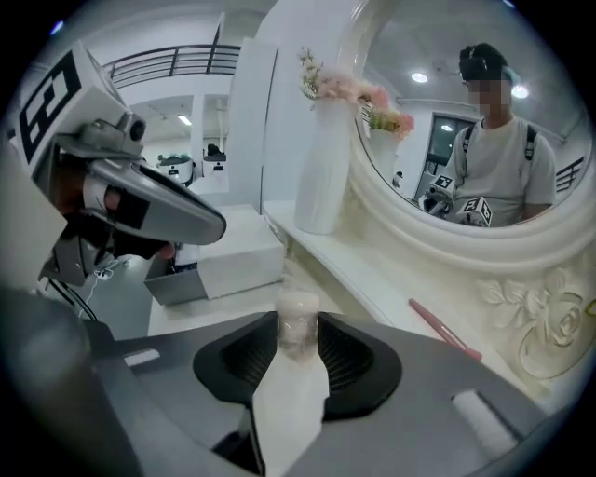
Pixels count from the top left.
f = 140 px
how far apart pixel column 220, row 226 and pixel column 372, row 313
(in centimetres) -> 17.7 centimetres
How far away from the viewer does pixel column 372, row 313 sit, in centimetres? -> 14.0 centimetres
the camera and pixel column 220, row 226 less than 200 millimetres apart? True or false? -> true
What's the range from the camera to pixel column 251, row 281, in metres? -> 0.240 metres
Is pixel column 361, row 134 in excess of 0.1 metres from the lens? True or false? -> true
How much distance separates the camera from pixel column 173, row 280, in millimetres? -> 167 millimetres
